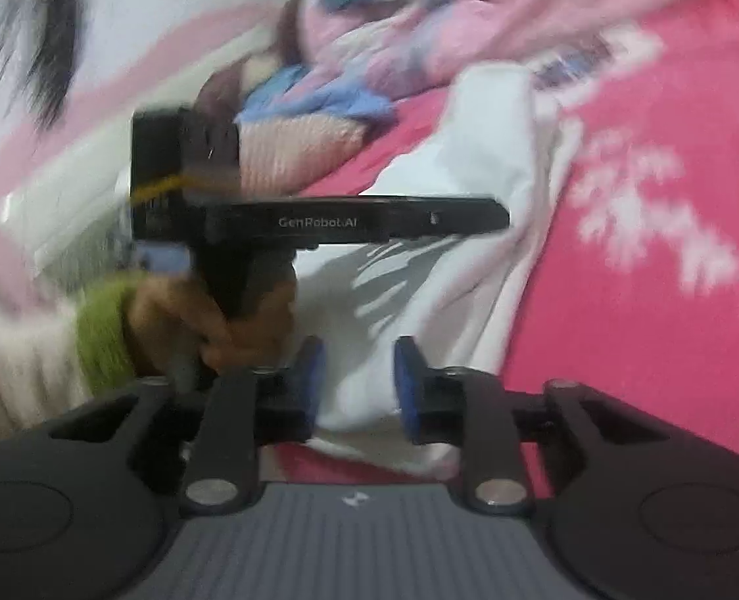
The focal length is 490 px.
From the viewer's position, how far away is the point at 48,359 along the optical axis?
31.9cm

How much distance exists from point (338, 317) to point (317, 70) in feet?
3.737

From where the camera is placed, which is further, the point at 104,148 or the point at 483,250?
the point at 104,148

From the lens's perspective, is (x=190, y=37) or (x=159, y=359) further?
(x=190, y=37)

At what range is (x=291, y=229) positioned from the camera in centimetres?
22.1

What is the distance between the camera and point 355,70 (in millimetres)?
974

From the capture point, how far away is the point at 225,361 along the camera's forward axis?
277 millimetres

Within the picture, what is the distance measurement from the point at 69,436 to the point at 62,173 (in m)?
1.502

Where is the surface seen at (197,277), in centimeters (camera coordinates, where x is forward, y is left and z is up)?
(27.6, 10.1, 1.2)

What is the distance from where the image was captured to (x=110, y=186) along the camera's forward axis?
1.319 meters

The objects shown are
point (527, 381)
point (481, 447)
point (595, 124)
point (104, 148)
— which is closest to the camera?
point (481, 447)

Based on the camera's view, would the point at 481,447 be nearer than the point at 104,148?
Yes

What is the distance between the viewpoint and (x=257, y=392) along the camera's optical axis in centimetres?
9.5

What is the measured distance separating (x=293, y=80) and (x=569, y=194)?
137.5 cm

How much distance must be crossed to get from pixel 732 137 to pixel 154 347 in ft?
1.244

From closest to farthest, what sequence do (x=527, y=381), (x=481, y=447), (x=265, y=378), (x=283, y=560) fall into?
(x=283, y=560) < (x=481, y=447) < (x=265, y=378) < (x=527, y=381)

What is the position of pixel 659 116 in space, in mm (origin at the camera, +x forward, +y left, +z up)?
(285, -207, 122)

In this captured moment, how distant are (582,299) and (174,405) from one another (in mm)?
192

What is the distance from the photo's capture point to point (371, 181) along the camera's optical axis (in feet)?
2.047

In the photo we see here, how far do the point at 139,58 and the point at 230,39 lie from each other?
0.380 m

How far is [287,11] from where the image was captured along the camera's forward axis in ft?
4.753

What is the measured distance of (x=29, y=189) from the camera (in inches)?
45.52

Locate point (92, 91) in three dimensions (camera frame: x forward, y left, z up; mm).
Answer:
(1320, 915, 658)
